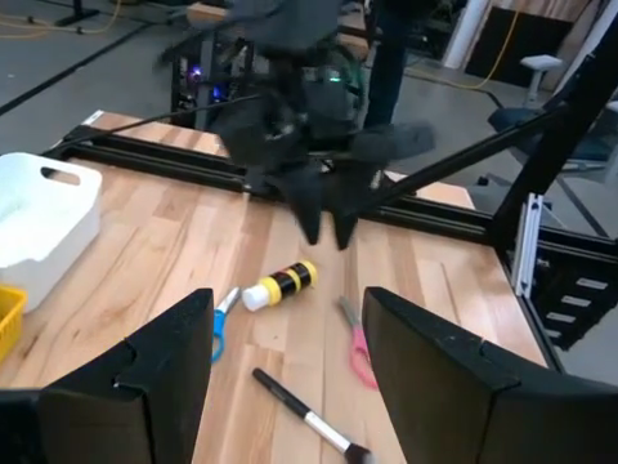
**with the scissors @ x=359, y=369 as reference, is the bottle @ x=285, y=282 up or down in the image**
up

**Say right or left: where are the gripper jaws relative to the scissors in the photo?**
left

